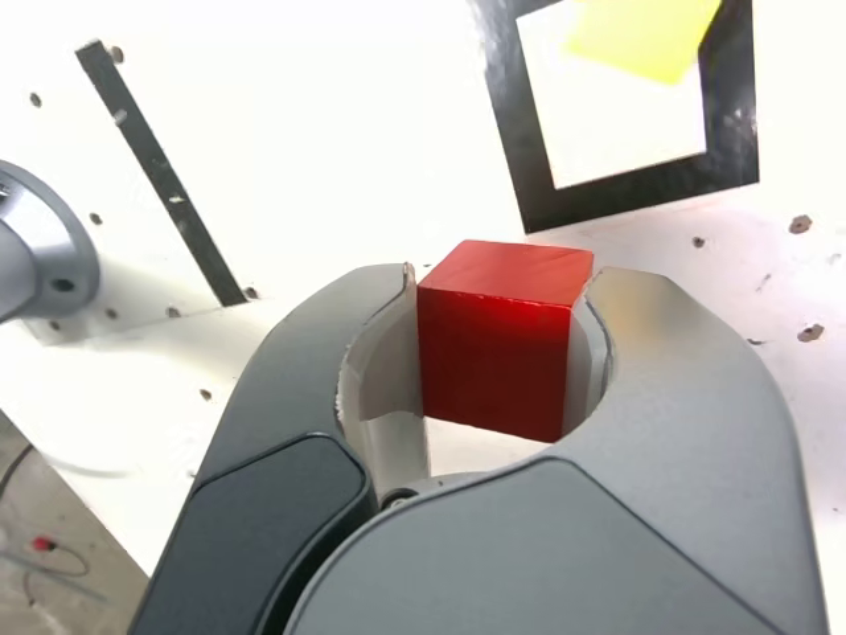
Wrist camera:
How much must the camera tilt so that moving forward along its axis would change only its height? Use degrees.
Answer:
roughly 34 deg
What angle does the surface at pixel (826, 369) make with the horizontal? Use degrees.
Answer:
roughly 0 deg
